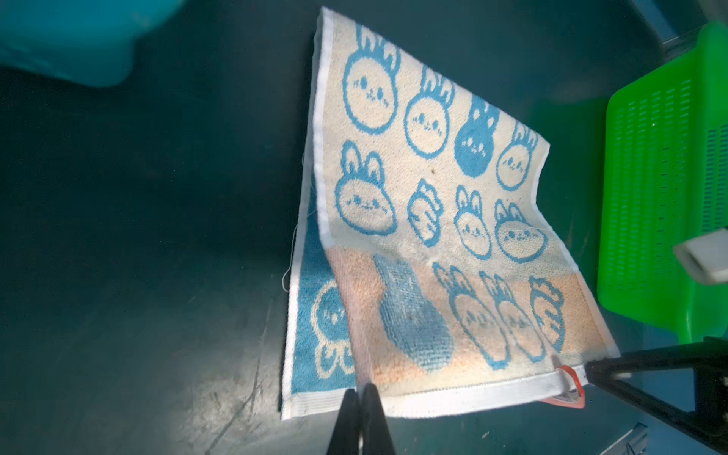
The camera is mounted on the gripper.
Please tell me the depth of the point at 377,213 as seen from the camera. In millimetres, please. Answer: 177 millimetres
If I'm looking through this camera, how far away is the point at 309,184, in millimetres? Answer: 172 millimetres
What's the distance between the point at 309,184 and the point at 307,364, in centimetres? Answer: 11.6 centimetres
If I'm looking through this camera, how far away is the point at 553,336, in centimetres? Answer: 20.9 centimetres
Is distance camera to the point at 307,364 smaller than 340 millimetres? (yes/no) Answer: Yes
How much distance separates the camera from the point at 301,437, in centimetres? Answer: 17.8 centimetres
